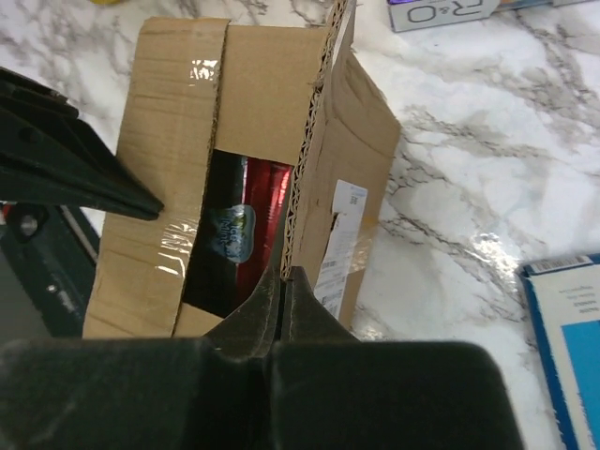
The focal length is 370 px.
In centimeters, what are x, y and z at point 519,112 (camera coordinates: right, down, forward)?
(18.9, -10.0, 31.6)

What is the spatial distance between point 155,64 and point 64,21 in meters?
0.422

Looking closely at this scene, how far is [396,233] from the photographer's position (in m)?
0.353

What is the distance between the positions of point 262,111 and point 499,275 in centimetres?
25.0

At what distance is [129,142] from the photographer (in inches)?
9.85

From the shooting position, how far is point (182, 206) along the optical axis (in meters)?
0.234

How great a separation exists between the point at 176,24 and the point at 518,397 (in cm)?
39.3

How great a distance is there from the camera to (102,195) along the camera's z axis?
0.708 feet

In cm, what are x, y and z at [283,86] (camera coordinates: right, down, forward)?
(-1.0, -7.7, 20.2)

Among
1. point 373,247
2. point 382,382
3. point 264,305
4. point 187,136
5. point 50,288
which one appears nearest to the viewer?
point 382,382

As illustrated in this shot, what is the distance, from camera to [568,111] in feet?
0.995

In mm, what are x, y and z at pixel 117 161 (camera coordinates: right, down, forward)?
(-121, -43, 240)

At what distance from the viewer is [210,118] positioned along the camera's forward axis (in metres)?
0.222

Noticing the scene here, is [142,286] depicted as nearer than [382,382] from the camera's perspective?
No

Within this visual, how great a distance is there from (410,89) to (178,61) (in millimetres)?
218

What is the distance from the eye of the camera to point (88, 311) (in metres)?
0.259

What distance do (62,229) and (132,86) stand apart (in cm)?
36.4

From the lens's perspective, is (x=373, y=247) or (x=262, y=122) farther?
(x=373, y=247)

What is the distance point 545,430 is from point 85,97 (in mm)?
647

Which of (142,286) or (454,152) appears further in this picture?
(454,152)

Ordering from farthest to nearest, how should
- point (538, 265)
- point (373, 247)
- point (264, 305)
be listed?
point (373, 247)
point (538, 265)
point (264, 305)

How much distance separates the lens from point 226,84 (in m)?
0.218

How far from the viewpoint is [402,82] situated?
35.2cm
